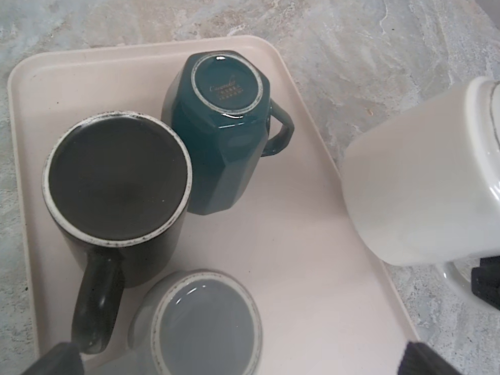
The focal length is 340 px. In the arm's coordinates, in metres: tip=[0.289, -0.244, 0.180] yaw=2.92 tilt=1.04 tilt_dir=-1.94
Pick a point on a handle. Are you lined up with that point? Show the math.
Handle: pixel (102, 282)
Going straight down, the gripper lands at: (206, 363)
Error right in the image: about -0.052 m
Error up in the image: about 0.033 m
Image right, in the arm's axes = (cos(yaw), sin(yaw)) = (cos(2.92), sin(2.92)) = (-0.976, 0.220)
Image up, in the arm's axes = (-sin(yaw), cos(yaw)) = (-0.220, -0.976)
Move = error right * image right + error up * image up = -0.052 * (-0.976, 0.220) + 0.033 * (-0.220, -0.976) = (0.043, -0.044) m
New position = tip + move = (0.289, -0.244) + (0.043, -0.044) = (0.332, -0.288) m
Length of the move = sqrt(0.043^2 + (-0.044)^2) = 0.062 m
Lined up (within 0.02 m)? 0.062 >= 0.02, so no
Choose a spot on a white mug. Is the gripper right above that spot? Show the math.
White mug: pixel (455, 181)
Going straight down, the gripper lands at: (206, 363)
Error right in the image: about 0.118 m
Error up in the image: about 0.076 m
Image right, in the arm's axes = (cos(yaw), sin(yaw)) = (cos(2.92), sin(2.92)) = (-0.976, 0.220)
Image up, in the arm's axes = (-sin(yaw), cos(yaw)) = (-0.220, -0.976)
Move = error right * image right + error up * image up = 0.118 * (-0.976, 0.220) + 0.076 * (-0.220, -0.976) = (-0.132, -0.048) m
New position = tip + move = (0.289, -0.244) + (-0.132, -0.048) = (0.157, -0.292) m
Length of the move = sqrt((-0.132)^2 + (-0.048)^2) = 0.140 m
Lined up (within 0.02 m)? 0.140 >= 0.02, so no
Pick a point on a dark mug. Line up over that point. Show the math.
Dark mug: pixel (120, 168)
Going straight down, the gripper lands at: (206, 363)
Error right in the image: about -0.053 m
Error up in the image: about 0.088 m
Image right, in the arm's axes = (cos(yaw), sin(yaw)) = (cos(2.92), sin(2.92)) = (-0.976, 0.220)
Image up, in the arm's axes = (-sin(yaw), cos(yaw)) = (-0.220, -0.976)
Move = error right * image right + error up * image up = -0.053 * (-0.976, 0.220) + 0.088 * (-0.220, -0.976) = (0.032, -0.098) m
New position = tip + move = (0.289, -0.244) + (0.032, -0.098) = (0.321, -0.342) m
Length of the move = sqrt(0.032^2 + (-0.098)^2) = 0.103 m
Lined up before the move (within 0.02 m)? 0.103 >= 0.02, so no
